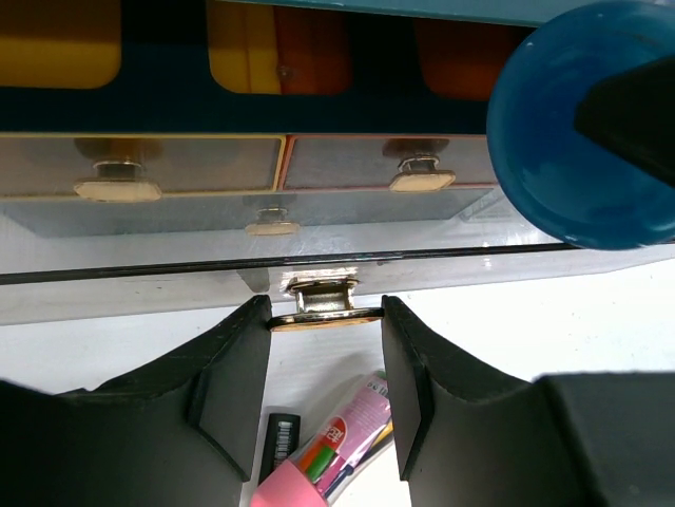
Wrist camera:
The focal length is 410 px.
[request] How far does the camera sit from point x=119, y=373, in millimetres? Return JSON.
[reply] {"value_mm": 294}
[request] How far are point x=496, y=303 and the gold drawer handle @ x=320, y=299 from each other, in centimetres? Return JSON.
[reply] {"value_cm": 28.3}
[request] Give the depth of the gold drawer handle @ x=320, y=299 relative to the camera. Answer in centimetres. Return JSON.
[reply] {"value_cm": 13.6}
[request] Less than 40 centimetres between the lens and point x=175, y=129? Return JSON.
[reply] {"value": true}
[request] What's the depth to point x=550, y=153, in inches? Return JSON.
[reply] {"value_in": 5.1}
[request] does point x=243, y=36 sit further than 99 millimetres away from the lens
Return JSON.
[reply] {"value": true}
